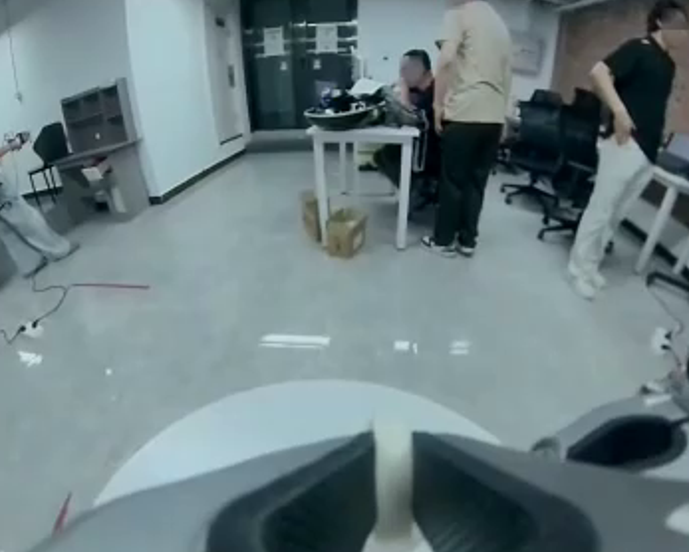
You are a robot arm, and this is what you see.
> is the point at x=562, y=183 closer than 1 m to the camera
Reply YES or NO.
NO.
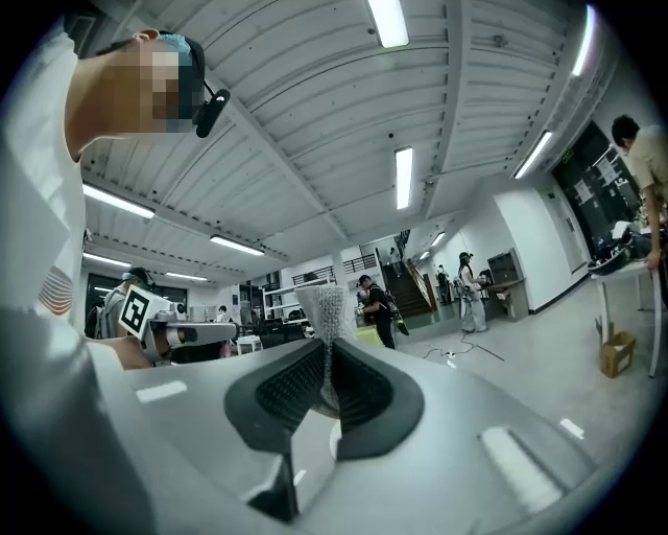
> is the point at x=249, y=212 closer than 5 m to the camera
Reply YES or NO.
YES.
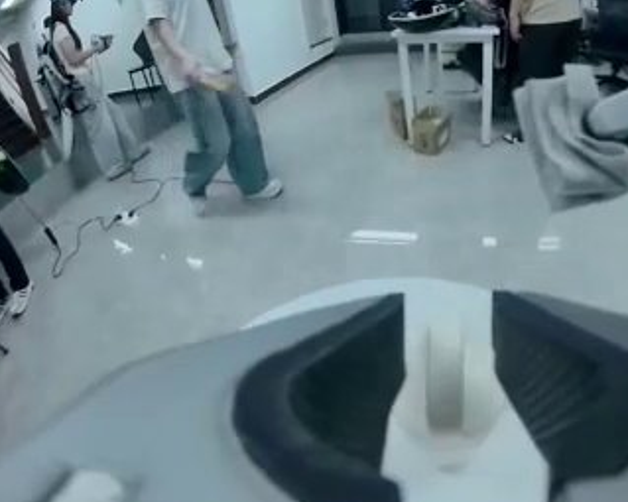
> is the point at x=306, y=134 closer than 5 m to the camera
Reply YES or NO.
YES.
